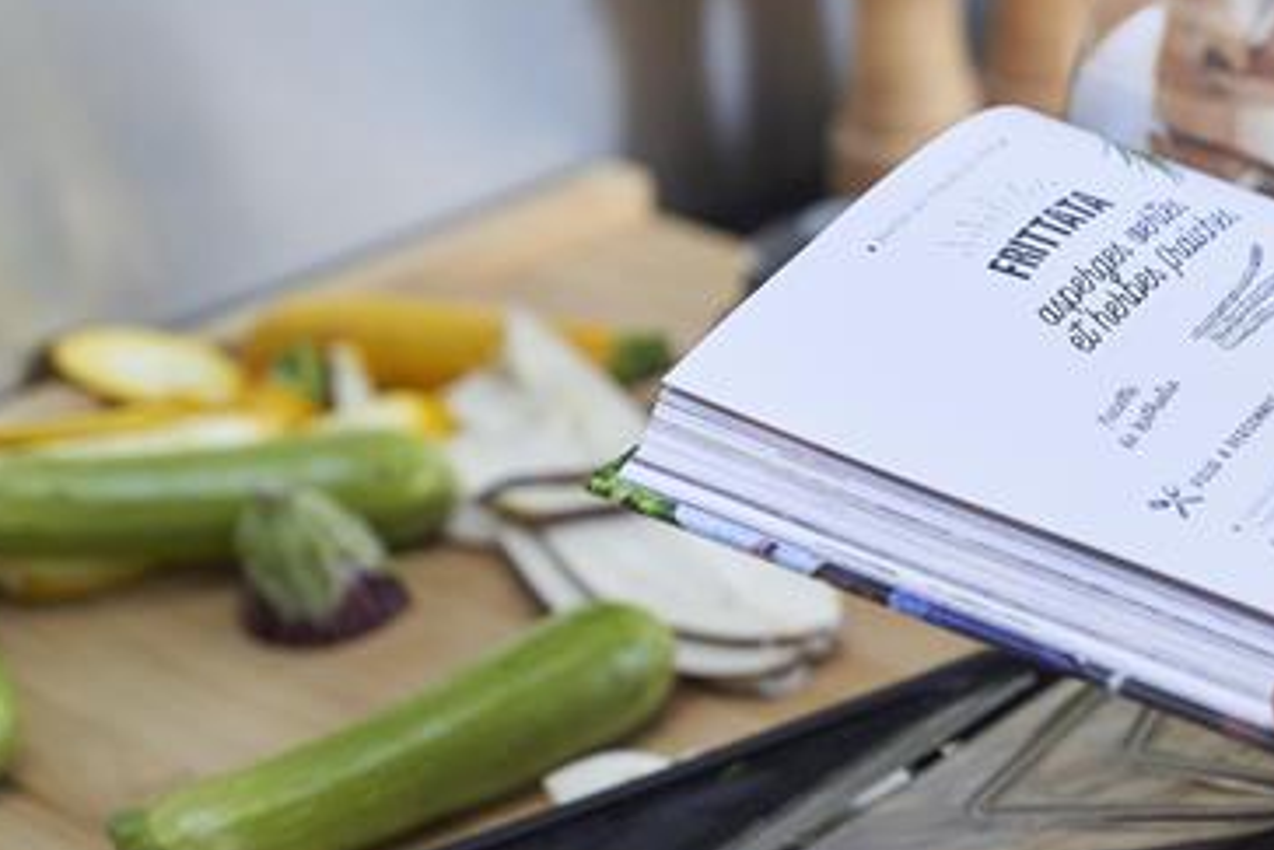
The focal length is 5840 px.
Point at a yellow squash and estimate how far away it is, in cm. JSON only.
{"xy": [432, 337], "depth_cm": 156.5}
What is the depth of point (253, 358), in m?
1.573
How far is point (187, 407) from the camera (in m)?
1.527
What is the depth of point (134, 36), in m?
1.571
